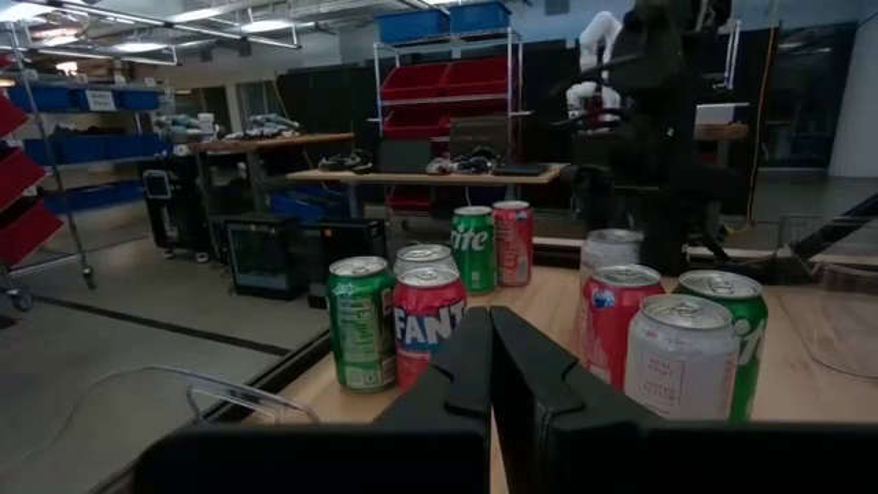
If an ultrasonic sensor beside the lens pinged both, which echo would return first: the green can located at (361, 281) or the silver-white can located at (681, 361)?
The silver-white can
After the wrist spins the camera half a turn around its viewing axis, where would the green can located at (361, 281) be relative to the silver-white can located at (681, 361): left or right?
Right
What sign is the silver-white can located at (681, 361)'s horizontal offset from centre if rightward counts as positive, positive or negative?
Positive
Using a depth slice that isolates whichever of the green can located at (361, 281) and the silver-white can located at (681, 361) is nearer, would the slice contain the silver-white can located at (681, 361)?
Yes
